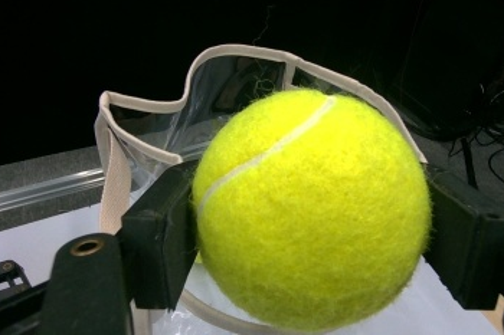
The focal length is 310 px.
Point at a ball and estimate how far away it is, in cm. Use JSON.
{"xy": [311, 206], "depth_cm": 6.6}
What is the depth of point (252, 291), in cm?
7.3
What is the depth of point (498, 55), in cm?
139.2
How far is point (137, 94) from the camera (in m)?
1.189
